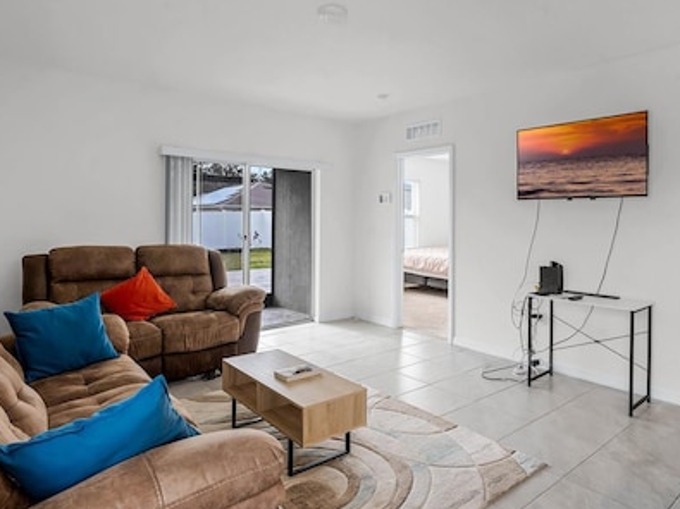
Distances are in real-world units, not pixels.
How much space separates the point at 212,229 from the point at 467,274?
282cm

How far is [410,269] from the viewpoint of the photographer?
28.4 feet

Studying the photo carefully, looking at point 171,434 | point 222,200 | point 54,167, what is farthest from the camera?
point 222,200

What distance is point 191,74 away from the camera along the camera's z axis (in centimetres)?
435

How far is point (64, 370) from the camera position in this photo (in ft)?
9.76

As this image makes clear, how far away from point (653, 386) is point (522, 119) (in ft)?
8.04

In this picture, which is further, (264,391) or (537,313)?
(537,313)

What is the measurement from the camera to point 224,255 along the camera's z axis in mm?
5647

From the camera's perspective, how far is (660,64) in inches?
129

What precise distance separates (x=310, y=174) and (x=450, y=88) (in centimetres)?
229

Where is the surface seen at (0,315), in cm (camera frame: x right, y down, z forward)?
(-274, 49, 429)

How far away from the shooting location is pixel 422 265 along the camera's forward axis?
8.40 meters

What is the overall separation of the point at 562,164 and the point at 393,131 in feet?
7.77

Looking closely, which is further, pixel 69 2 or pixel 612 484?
pixel 69 2

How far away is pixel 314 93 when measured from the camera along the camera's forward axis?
4.82 m

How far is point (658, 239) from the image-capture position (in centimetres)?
336

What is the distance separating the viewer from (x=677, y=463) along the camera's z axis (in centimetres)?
251

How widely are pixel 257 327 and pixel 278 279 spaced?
7.54ft

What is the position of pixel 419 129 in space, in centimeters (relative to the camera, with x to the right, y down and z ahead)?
(91, -141, 529)

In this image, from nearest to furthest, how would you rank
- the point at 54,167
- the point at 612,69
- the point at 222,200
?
the point at 612,69 → the point at 54,167 → the point at 222,200

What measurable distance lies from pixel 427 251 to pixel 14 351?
22.0ft

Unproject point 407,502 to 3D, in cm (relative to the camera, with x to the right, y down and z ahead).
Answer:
(33, 118, 231)

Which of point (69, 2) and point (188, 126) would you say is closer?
point (69, 2)
